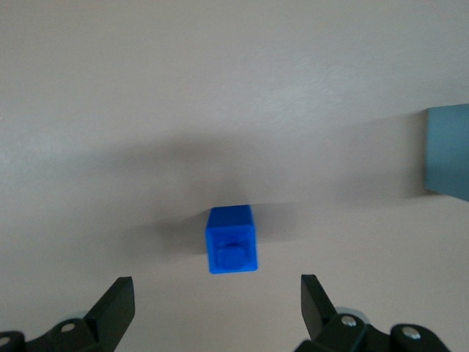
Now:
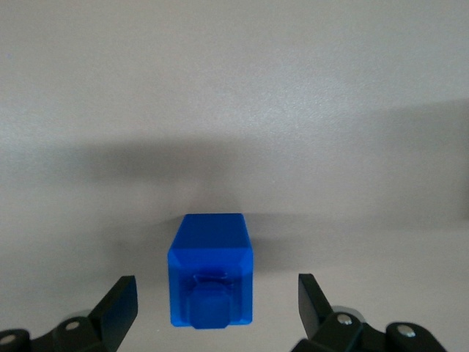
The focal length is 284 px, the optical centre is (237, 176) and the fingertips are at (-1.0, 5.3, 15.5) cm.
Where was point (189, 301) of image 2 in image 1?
[220, 256]
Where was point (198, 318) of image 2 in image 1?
[225, 264]
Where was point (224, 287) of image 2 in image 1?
[239, 247]
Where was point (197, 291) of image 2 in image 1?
[224, 249]
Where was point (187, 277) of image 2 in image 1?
[217, 243]
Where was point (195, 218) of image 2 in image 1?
[218, 209]
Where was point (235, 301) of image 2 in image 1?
[246, 254]
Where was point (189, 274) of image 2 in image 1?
[218, 242]
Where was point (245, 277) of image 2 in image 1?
[251, 241]
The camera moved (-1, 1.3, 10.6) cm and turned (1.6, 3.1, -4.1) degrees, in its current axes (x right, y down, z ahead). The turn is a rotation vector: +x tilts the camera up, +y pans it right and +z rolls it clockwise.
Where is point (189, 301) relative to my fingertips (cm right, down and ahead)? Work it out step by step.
Same point in image 1: (220, 256)
Lens distortion: small
Without the rotation = (220, 256) rotated by (-1.6, -3.1, 4.1) degrees = (198, 263)
Shift in y = 263 - 301 = -38 px
Pixels from centre = 263 - 176 = 87 px
Depth = (focal length · move down - pixels from centre · move ahead) / shift = (284 · 1.3 - 87 · 10.6) / (-38) = (369.2 - 922.2) / (-38) = -553 / (-38) = 14.6 cm
Right of the camera = (x - centre x) · depth / focal length = (189 - 237) · 14.6 / 284 = -2.5 cm
Down from the camera = (y - centre y) · depth / focal length = (301 - 176) · 14.6 / 284 = 6.4 cm
From the fingertips = (right, down, depth) - fingertips = (-2.5, 6.4, 14.6) - (-1.0, 5.3, 15.5) = (-1.5, 1.1, -0.9) cm
Is that point where the fingertips would close? maybe
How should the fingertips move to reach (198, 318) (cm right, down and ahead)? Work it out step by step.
Same point in image 1: (225, 264)
Lens distortion: small
Without the rotation = (225, 264) rotated by (-1.6, -3.1, 4.1) degrees = (203, 272)
Shift in y = 272 - 318 = -46 px
Pixels from centre = 272 - 176 = 96 px
Depth = (focal length · move down - pixels from centre · move ahead) / shift = (284 · 1.3 - 96 · 10.6) / (-46) = (369.2 - 1017.6) / (-46) = -648.4 / (-46) = 14.1 cm
Right of the camera = (x - centre x) · depth / focal length = (198 - 237) · 14.1 / 284 = -1.9 cm
Down from the camera = (y - centre y) · depth / focal length = (318 - 176) · 14.1 / 284 = 7.0 cm
From the fingertips = (right, down, depth) - fingertips = (-1.9, 7.0, 14.1) - (-1.0, 5.3, 15.5) = (-0.9, 1.7, -1.4) cm
Is that point where the fingertips would close? maybe
